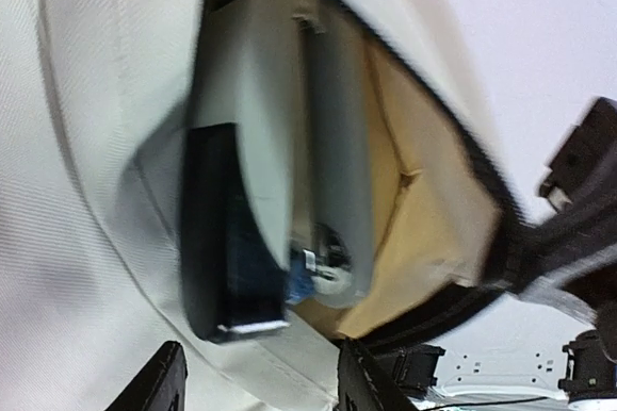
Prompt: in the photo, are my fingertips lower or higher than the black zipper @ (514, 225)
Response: Lower.

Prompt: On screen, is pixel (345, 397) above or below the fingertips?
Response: Below.

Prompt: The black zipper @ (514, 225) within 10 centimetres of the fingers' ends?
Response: Yes.

